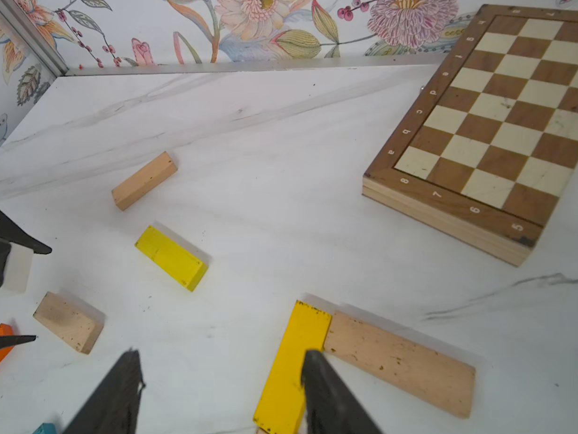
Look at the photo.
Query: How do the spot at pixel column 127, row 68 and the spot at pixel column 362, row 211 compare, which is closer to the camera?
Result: spot at pixel column 362, row 211
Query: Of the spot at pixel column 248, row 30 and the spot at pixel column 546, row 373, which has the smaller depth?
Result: spot at pixel column 546, row 373
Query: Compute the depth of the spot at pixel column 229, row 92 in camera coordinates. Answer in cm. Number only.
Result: 44.5
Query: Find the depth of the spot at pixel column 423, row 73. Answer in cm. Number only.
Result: 39.3
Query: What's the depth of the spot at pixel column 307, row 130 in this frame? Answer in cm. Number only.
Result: 38.5
